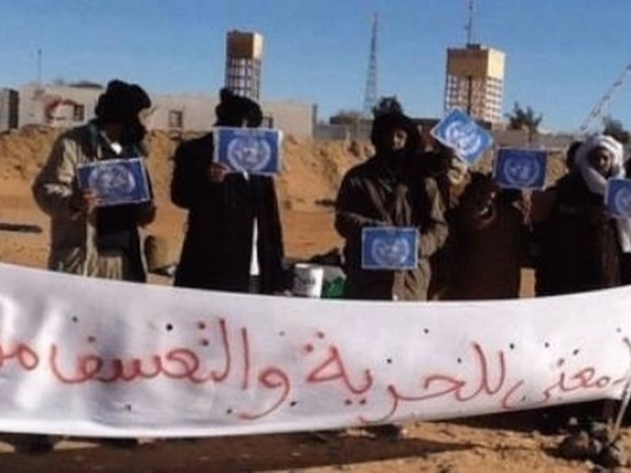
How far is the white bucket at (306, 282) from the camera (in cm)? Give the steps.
Opposite edges: (308, 263), (308, 297)
True span ~ 23.8 cm
Span in pixels = 297 - 263 = 34 px
Focal length ~ 1340 px
Distance from the camera = focal length * true span / span in pixels = 1340 * 23.8 / 34 = 938.0 cm
